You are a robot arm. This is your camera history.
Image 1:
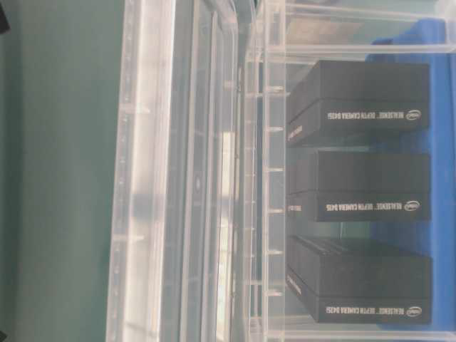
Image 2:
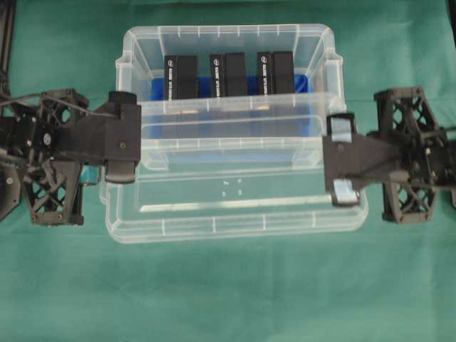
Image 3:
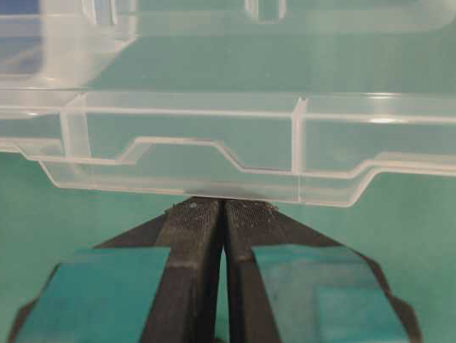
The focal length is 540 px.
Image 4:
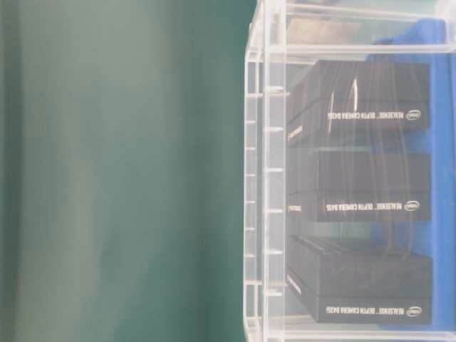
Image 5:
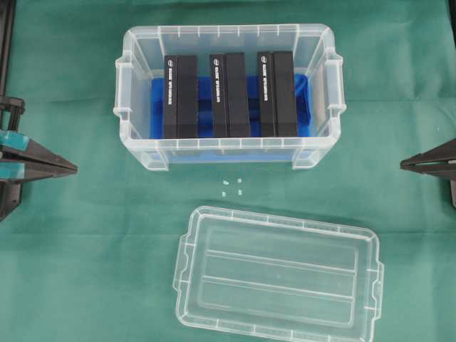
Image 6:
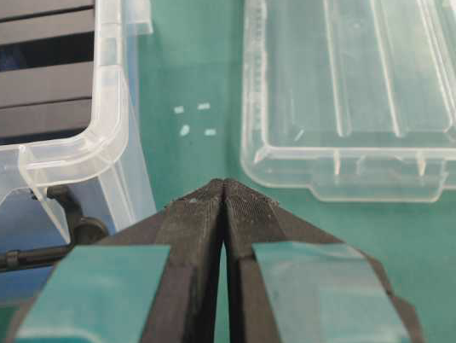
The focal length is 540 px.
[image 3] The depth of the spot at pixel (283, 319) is 7 cm.
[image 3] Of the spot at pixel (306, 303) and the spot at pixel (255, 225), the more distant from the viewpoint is the spot at pixel (255, 225).
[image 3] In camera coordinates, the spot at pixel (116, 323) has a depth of 7 cm.
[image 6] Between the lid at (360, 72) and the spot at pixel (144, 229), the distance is 39 cm.
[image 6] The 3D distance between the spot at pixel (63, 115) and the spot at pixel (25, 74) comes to 4 cm.
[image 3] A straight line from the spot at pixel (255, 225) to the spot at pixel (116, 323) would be 4 cm long.
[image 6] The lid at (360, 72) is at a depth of 46 cm.
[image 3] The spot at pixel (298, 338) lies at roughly 7 cm from the camera.
